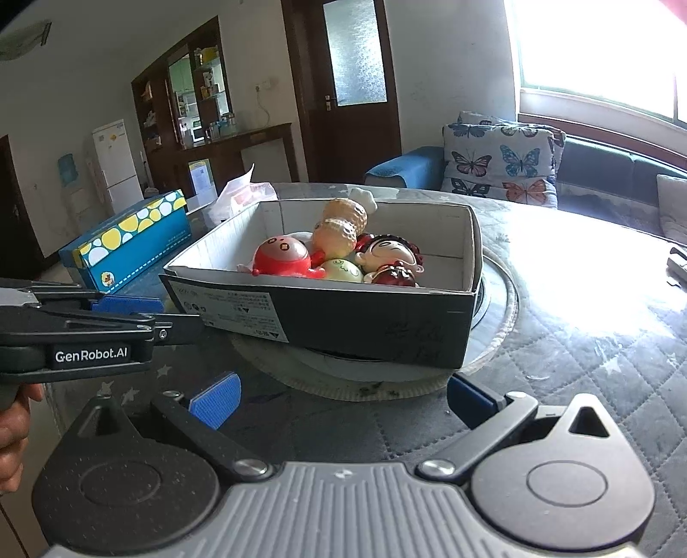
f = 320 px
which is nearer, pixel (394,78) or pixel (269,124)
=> pixel (394,78)
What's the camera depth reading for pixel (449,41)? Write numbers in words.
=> one hundred thirty-eight centimetres
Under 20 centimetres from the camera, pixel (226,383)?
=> yes
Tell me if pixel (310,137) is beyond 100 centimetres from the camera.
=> yes
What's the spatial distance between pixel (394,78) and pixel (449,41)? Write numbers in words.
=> forty-six centimetres
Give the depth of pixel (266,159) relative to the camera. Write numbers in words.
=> two hundred sixty-four centimetres
